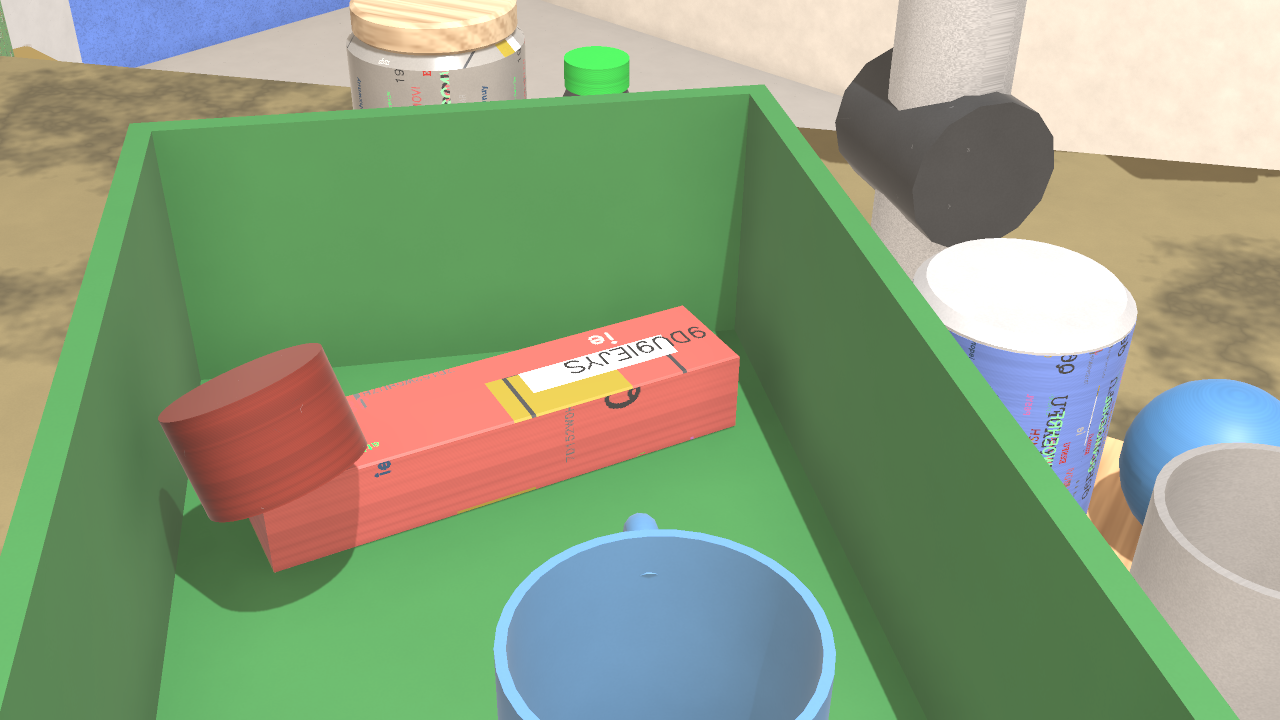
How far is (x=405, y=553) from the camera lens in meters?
0.489

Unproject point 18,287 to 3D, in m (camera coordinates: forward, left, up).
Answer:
(0.655, 0.306, 0.036)

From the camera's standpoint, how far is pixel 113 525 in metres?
0.389

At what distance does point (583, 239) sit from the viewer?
58.2 cm

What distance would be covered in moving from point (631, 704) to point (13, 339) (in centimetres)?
37.8

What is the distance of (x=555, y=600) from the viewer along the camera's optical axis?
0.359m

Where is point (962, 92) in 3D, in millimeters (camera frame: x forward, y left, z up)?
(530, -129, 107)

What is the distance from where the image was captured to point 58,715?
314 mm

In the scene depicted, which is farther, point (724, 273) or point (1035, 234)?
point (1035, 234)

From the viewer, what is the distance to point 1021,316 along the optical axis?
43.0 cm

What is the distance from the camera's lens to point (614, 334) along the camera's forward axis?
0.551 m

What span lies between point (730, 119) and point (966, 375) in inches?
8.61

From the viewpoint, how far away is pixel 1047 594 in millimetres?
335

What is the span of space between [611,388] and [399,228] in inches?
4.75

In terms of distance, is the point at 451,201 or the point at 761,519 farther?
the point at 451,201

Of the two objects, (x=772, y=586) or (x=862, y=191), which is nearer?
(x=772, y=586)

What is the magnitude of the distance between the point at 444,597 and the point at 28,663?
0.188 m
